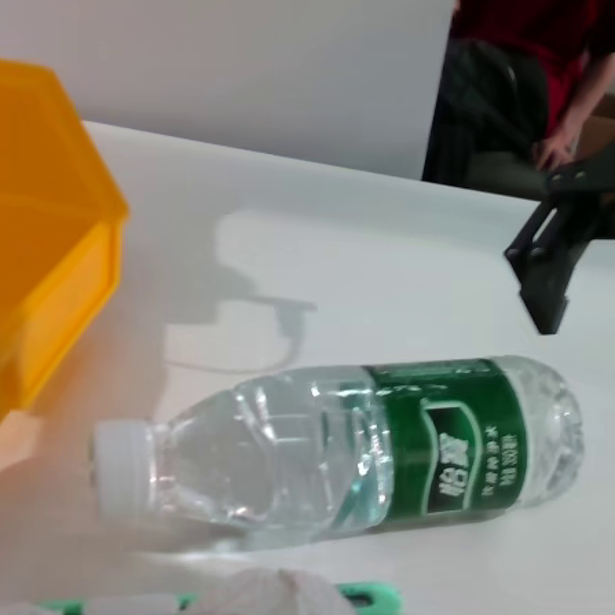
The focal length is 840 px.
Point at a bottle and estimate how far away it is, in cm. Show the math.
Pixel: (362, 447)
Edge pixels: (95, 484), (581, 418)
Size in the image = √((581 − 95)² + (484 − 418)²) = 490 px
True size ≈ 17.3 cm
Depth = focal length × true size ÷ size in the image = 840 × 17.3 ÷ 490 = 29.7 cm
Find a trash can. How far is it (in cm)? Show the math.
Pixel: (4, 289)
Edge pixels: (24, 63), (24, 460)
Size in the image = 460 − 63 = 397 px
True size ≈ 16.4 cm
Depth = focal length × true size ÷ size in the image = 840 × 16.4 ÷ 397 = 34.7 cm
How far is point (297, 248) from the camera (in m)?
0.529
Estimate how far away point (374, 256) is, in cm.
53.6
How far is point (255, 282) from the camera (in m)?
0.479
